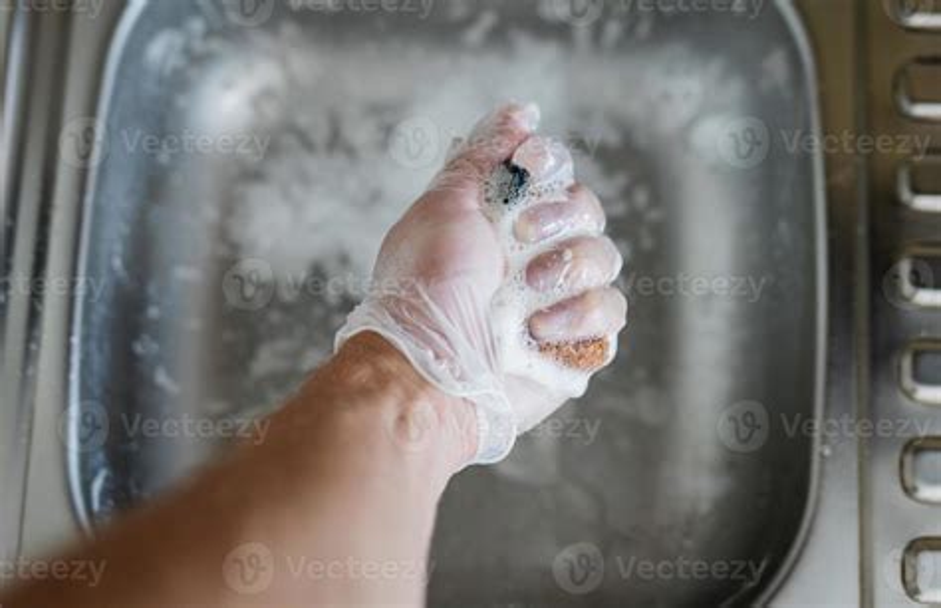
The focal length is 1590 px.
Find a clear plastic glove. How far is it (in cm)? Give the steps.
Location: (485, 273)
Opposite edges: (481, 459), (513, 106)
Apparent size = √((513 − 481)² + (459 − 106)²) = 354 px
Physical size ≈ 15.5 cm
Depth = focal length × physical size / apparent size = 1590 × 15.5 / 354 = 69.6 cm
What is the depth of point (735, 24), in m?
0.79
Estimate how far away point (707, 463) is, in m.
0.80
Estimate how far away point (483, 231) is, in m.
0.69
